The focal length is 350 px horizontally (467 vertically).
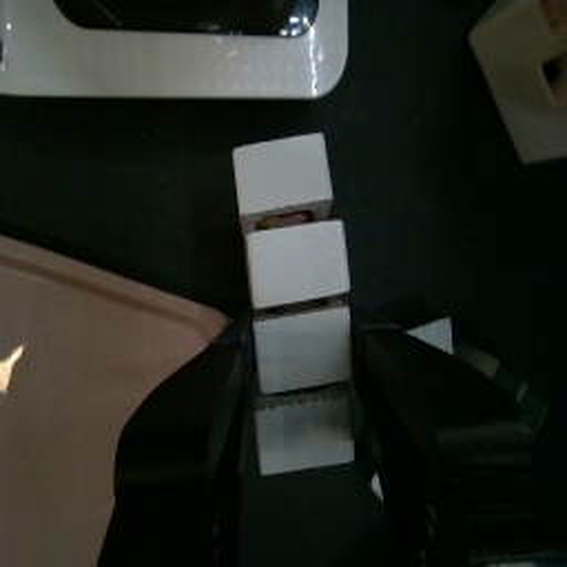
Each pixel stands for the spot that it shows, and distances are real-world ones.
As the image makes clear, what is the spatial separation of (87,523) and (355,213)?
19.0cm

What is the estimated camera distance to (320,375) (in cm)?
11.6

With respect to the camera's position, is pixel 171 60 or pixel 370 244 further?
pixel 370 244

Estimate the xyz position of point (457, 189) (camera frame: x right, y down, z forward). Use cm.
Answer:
(10.2, -4.1, 20.5)

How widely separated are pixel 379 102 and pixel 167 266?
13.0cm

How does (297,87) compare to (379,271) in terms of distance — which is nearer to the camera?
(297,87)

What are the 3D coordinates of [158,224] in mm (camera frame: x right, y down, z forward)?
(-63, -21, 171)

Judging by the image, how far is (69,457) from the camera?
173 millimetres

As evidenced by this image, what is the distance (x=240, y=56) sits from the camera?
0.14 m

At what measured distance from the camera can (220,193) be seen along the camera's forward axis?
0.18m

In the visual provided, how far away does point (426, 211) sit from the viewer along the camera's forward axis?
0.20 metres

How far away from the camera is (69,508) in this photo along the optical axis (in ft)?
0.58

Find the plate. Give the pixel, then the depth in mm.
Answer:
[89,333], 170 mm

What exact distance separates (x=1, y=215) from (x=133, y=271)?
0.192 feet

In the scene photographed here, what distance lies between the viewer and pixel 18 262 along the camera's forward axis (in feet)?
0.51

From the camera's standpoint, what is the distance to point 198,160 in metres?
0.17

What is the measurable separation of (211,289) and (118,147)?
67 mm

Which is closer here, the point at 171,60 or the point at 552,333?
the point at 171,60
